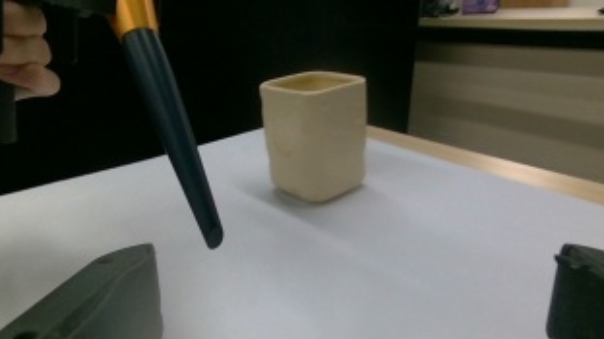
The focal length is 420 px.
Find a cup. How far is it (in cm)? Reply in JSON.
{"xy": [312, 101], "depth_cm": 35.8}
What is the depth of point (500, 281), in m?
0.292
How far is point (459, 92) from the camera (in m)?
1.551
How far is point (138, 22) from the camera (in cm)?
18.1
